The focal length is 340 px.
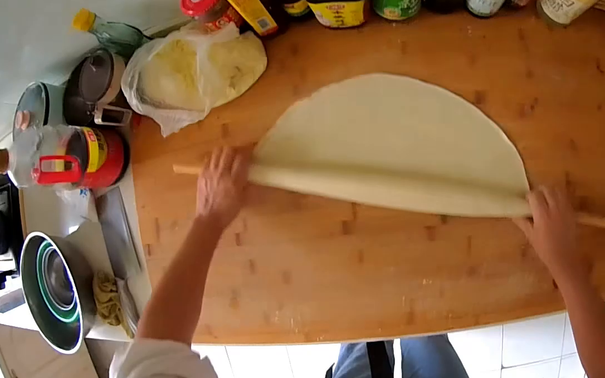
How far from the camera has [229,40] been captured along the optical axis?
47.5cm

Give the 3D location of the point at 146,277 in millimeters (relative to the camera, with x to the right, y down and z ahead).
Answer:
(-314, 159, 606)

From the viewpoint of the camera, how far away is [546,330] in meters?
1.039

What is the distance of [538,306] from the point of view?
1.437ft

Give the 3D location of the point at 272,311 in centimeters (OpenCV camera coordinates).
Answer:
(-5.4, 19.7, 53.4)

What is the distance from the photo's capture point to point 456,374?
526 mm

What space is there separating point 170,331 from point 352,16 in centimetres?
46.6

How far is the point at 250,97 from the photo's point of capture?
0.535 meters

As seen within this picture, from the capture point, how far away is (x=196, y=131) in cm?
55.8

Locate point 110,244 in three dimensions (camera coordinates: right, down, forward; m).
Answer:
(-0.420, 0.101, 0.647)

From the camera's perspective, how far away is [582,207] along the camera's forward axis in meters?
0.408

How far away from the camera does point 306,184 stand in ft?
1.568

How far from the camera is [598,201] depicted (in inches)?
15.81
